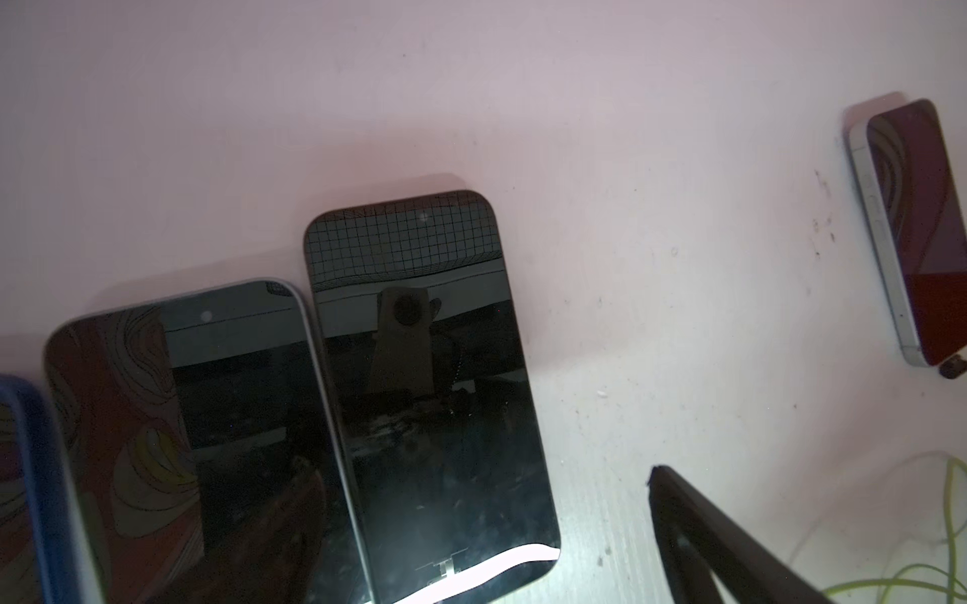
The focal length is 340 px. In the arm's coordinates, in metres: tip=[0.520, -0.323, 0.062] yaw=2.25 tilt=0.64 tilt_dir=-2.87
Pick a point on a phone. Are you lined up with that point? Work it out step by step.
Phone: at (428, 386)
Where the gripper would land if it went straight down: (459, 447)
Error right in the picture: about -0.012 m
Error up in the picture: about 0.023 m
Picture right, in the arm's axes = (cos(yaw), sin(yaw)) = (cos(2.25), sin(2.25)) = (-0.628, 0.778)
Picture up, in the arm's axes = (-sin(yaw), cos(yaw)) = (-0.778, -0.628)
Move = error right * picture right + error up * picture up = -0.012 * (-0.628, 0.778) + 0.023 * (-0.778, -0.628) = (-0.010, -0.024) m
New position = tip + move = (0.520, -0.323) + (-0.010, -0.024) = (0.510, -0.347) m
Length of the move = sqrt((-0.010)^2 + (-0.024)^2) = 0.026 m
Lined up (within 0.02 m)? 0.026 >= 0.02, so no
